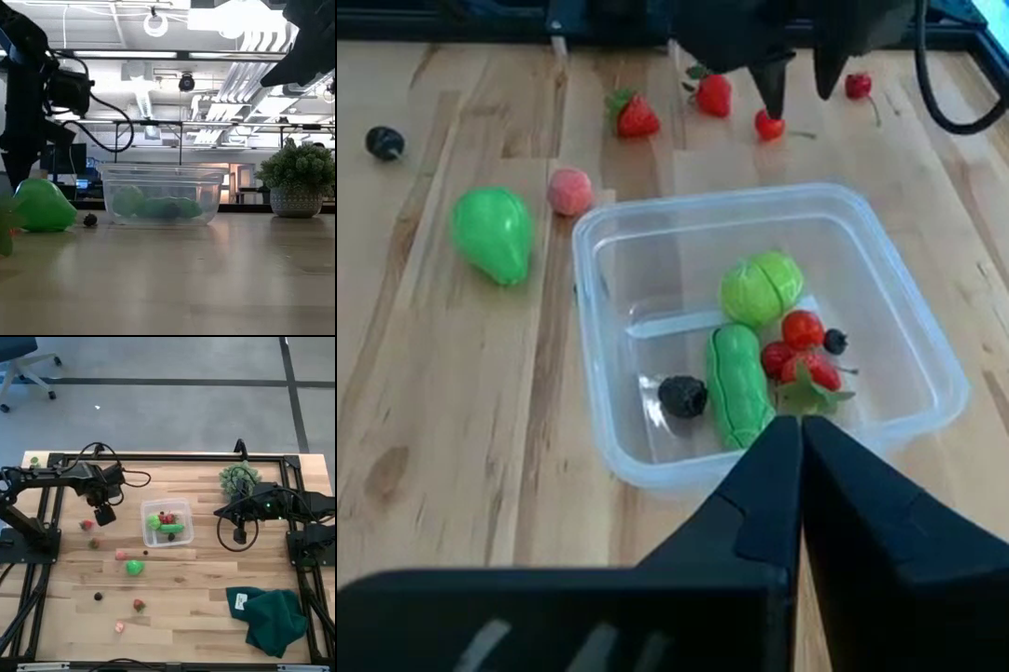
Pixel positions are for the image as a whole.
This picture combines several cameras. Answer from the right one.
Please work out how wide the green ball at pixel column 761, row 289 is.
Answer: Approx. 53 mm.
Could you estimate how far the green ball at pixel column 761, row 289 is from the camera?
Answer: Approx. 356 mm.
